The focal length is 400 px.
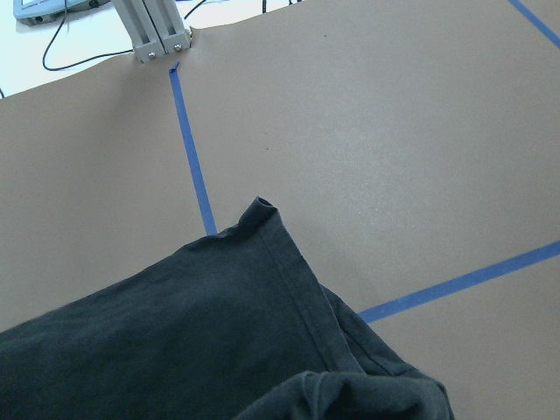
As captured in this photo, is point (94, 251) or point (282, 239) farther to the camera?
point (94, 251)

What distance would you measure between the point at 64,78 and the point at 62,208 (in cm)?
19.9

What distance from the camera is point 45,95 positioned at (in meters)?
0.487

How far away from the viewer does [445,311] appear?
0.296 meters

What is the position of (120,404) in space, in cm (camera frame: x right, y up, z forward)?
(-11.2, -13.7, 28.2)

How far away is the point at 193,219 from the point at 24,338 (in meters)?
0.162

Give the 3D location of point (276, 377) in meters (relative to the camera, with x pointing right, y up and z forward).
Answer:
(-0.004, -0.119, 0.285)

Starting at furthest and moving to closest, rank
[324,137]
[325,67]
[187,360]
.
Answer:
[325,67] > [324,137] > [187,360]

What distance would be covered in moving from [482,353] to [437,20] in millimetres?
368

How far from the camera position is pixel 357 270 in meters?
0.322

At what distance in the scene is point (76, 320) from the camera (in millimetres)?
320

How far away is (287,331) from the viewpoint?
302 mm

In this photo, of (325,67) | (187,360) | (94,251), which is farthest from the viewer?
(325,67)

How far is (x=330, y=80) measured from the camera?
436mm

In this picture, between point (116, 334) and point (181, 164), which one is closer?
point (116, 334)

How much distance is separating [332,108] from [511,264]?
0.219 meters

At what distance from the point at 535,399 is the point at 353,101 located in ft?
0.967

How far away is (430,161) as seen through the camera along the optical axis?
36.7 cm

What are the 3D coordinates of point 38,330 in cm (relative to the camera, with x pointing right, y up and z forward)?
(-19.2, -9.6, 31.9)

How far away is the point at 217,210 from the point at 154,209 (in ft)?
0.201

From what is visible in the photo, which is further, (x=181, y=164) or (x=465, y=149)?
(x=181, y=164)

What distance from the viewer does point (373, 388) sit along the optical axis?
237 mm

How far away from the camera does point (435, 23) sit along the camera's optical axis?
1.512 feet
